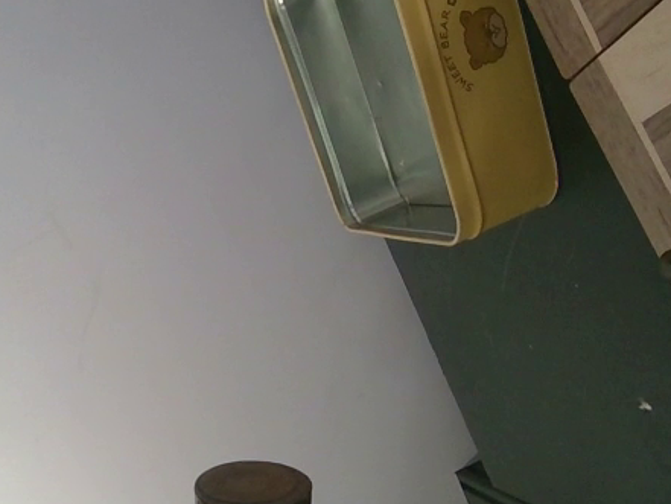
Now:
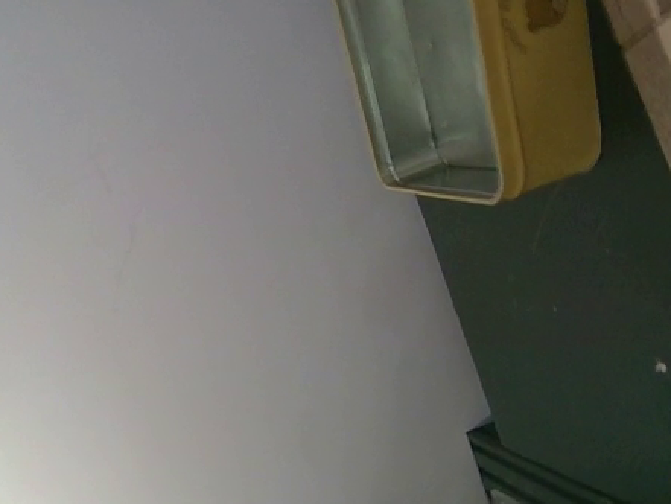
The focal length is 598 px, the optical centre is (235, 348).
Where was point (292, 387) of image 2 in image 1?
[271, 437]
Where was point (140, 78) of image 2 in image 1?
[96, 132]
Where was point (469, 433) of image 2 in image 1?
[458, 472]
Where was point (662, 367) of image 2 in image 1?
[646, 406]
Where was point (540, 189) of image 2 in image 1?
[503, 225]
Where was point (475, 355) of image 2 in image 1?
[456, 393]
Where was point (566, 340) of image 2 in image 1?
[545, 378]
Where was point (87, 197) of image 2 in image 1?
[48, 254]
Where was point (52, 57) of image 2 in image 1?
[6, 116]
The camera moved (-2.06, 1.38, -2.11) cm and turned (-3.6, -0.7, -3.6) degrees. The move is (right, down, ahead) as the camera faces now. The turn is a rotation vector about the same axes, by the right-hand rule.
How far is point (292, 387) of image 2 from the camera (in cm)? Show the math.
Same point in image 1: (271, 437)
Lens distortion: small
With the camera's turn undone = (271, 437) rotated by (3.6, 0.7, 3.6) degrees = (274, 401)
Shift in x = 274 - 292 = -18 px
Pixels from centre = 274 - 235 = 39 px
Depth = (focal length * move right - pixels from centre * move ahead) / shift = (598 * (-2.06) - 39 * (-2.11)) / (-18) = (-1231.88 - (-82.29)) / (-18) = -1149.59 / (-18) = 63.9 cm
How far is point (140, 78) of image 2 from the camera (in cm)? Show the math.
Same point in image 1: (96, 132)
Lens distortion: small
With the camera's turn undone = (96, 132) rotated by (3.6, 0.7, 3.6) degrees = (116, 81)
Shift in x = 116 - 140 = -24 px
Pixels from centre = 116 - 235 = -119 px
Depth = (focal length * move right - pixels from centre * move ahead) / shift = (598 * (-2.06) - (-119) * (-2.11)) / (-24) = (-1231.88 - 251.09) / (-24) = -1482.97 / (-24) = 61.8 cm
